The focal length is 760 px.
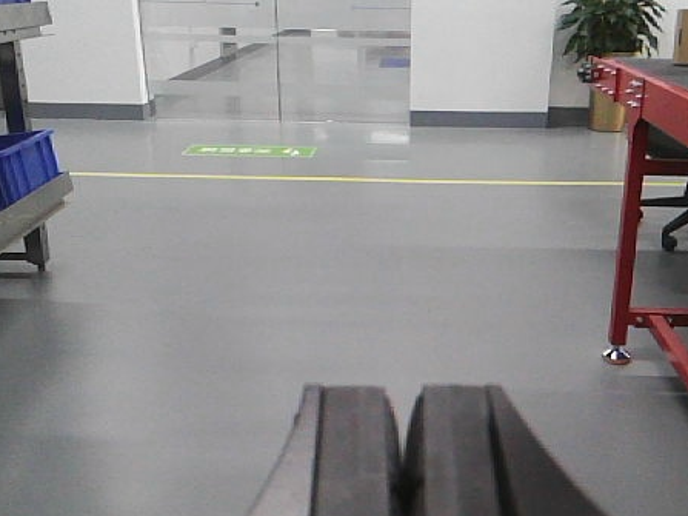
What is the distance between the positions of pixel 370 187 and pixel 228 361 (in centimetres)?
179.3

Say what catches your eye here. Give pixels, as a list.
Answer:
- potted plant (611, 19)

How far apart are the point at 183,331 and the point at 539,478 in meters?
2.233

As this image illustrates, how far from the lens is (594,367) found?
199.8 cm

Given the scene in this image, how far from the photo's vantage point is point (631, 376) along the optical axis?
194.8 cm

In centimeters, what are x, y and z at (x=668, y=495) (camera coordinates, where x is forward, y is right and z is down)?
(150.8, 65.9, 48.2)

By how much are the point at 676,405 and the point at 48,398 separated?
5.049 ft

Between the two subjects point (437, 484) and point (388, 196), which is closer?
point (437, 484)

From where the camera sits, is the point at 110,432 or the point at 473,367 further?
the point at 473,367

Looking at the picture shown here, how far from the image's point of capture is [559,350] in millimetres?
2095

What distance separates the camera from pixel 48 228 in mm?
3176

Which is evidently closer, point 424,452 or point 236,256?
point 424,452

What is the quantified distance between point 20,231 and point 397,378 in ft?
3.799

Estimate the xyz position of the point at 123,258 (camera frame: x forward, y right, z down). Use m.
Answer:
(2.837, -0.799, -0.001)

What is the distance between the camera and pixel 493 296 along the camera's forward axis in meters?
2.446

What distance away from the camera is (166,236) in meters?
3.046

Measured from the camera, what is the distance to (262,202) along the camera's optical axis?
3478 mm

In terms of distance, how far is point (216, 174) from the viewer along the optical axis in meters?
3.945
